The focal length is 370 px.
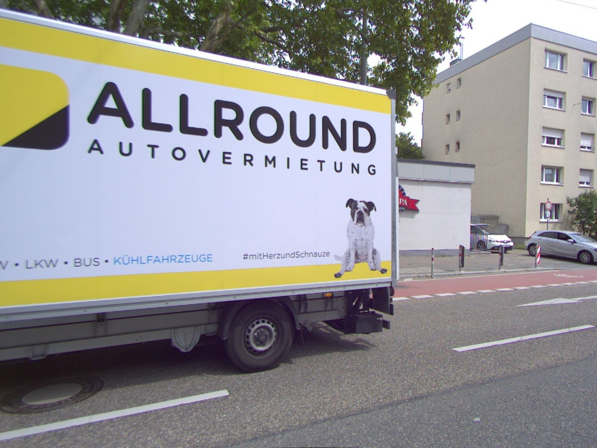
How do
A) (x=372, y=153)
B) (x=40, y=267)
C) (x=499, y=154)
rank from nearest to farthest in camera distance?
(x=40, y=267)
(x=372, y=153)
(x=499, y=154)

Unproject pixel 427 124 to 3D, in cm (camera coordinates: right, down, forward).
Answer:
(164, -121, 460)

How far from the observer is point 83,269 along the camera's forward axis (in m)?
3.09

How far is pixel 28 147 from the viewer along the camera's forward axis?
10.5ft

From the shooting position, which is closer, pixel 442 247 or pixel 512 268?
pixel 512 268

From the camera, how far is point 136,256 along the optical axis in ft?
10.6

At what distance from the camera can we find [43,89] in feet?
9.80

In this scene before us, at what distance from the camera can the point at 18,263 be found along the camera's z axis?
3.05 m

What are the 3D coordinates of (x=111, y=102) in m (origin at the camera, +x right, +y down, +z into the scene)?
(-1.58, -0.99, 3.22)

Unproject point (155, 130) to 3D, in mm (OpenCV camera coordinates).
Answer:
(-1263, -796, 3339)

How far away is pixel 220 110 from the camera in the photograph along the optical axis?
3.59 meters

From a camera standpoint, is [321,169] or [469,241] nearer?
[321,169]

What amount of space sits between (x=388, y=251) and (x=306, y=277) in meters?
1.13

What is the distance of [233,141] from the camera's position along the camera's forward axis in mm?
3601

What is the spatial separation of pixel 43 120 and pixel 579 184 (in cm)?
3522

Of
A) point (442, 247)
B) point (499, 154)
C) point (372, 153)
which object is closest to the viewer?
point (372, 153)

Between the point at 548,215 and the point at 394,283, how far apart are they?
2893 cm

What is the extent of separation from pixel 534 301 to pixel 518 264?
814 cm

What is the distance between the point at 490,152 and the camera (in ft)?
95.7

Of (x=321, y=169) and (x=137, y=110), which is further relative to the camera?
(x=321, y=169)

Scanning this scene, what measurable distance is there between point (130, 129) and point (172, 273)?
1247 mm

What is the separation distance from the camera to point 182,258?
134 inches

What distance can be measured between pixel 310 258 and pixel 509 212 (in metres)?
28.5
